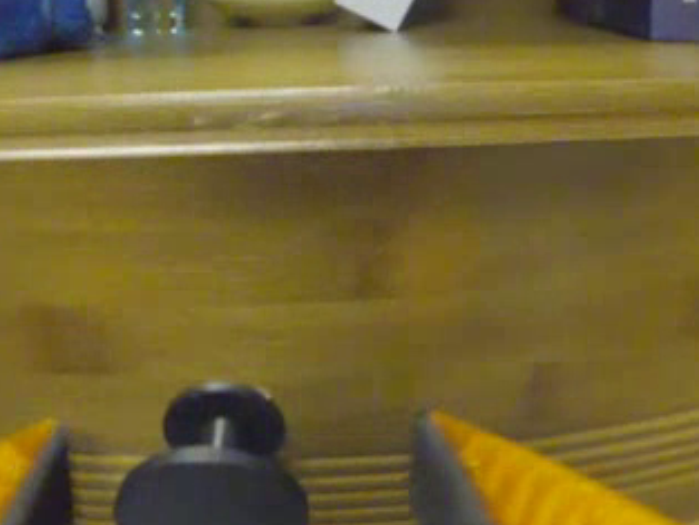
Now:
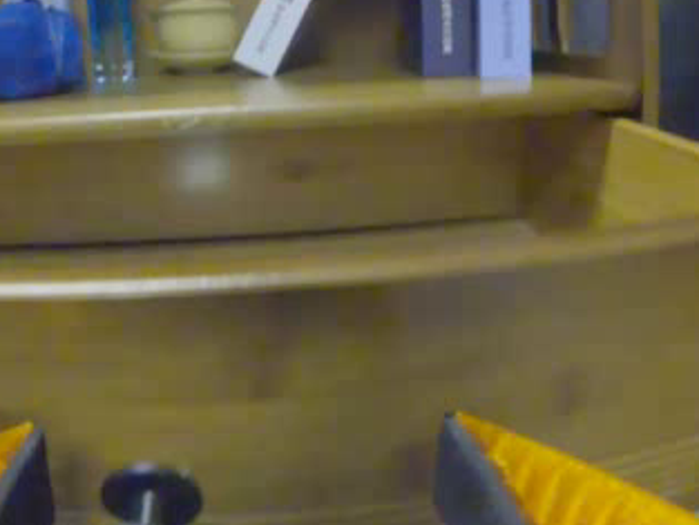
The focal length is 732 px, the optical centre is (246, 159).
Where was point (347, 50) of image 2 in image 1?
[489, 4]
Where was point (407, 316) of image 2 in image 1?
moved
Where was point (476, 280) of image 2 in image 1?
moved
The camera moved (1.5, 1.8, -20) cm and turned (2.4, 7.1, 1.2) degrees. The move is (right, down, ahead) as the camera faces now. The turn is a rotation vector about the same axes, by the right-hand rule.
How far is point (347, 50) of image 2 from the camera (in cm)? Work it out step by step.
Same point in image 1: (489, 4)
Lens distortion: too large to triangulate
Estimated depth ~ 67.6 cm
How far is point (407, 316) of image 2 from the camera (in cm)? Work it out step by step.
Same point in image 1: it moved, so can't triangulate
Estimated depth ~ 15.6 cm
